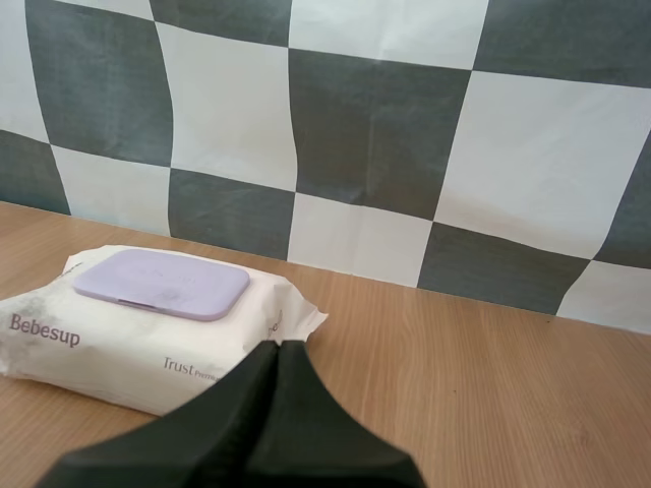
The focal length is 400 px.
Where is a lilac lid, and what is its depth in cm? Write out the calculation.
Location: (163, 284)
Opposite edges: (90, 268), (238, 298)
Apparent size = sqrt((238 - 90)^2 + (298 - 268)^2) = 151 px
Actual size: about 10.8 cm
Depth = focal length * actual size / apparent size = 400 * 10.8 / 151 = 28.6 cm
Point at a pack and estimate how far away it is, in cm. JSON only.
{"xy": [143, 324], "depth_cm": 24.3}
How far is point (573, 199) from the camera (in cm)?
36.6
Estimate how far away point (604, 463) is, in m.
0.278
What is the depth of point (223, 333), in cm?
24.4
